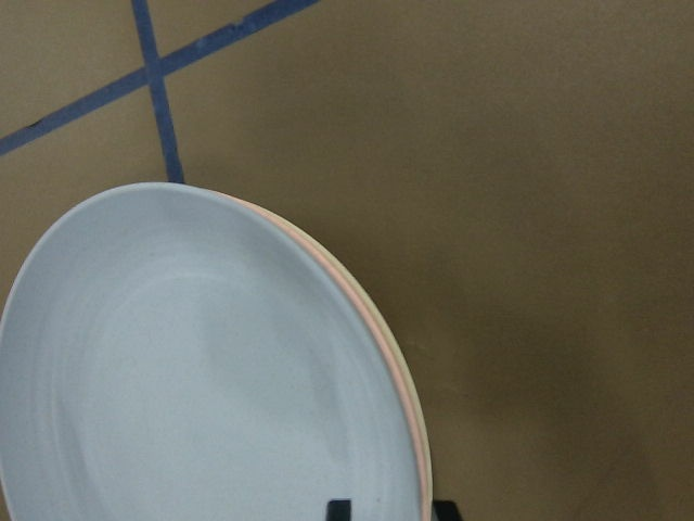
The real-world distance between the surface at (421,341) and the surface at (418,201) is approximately 59 millimetres.
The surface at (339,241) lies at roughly 223 millimetres from the camera.
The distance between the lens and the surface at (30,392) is 253 millimetres.
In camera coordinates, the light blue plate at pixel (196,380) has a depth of 233 millimetres.
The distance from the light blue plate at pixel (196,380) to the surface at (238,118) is 126 millimetres.
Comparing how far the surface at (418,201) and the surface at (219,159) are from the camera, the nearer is the surface at (418,201).
